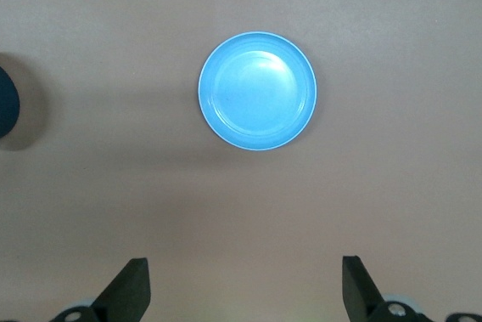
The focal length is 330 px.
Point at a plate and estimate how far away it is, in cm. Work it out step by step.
Location: (257, 87)
Edge pixels: (198, 90), (316, 90)
Size in the image = 316 - 198 = 118 px
True size ≈ 19.7 cm
Distance = focal length * true size / size in the image = 330 * 19.7 / 118 = 55.1 cm
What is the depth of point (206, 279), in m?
0.667
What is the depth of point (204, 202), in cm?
62.5
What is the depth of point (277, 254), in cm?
65.0
